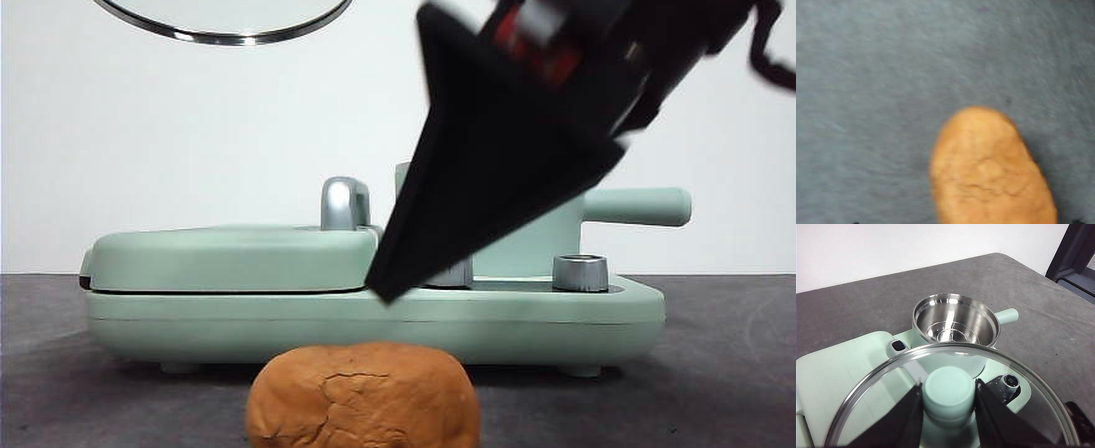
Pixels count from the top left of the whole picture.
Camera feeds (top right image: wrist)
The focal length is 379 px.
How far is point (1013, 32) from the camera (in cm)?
23.9
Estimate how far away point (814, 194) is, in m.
0.205
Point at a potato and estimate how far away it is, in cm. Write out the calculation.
Pixel: (994, 202)
Opposite edges: (940, 223), (1047, 184)
Size in the image = sqrt((1047 - 940)^2 + (223 - 184)^2) = 114 px
Actual size ≈ 4.9 cm
Depth = focal length * actual size / size in the image = 379 * 4.9 / 114 = 16.3 cm
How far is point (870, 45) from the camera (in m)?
0.235
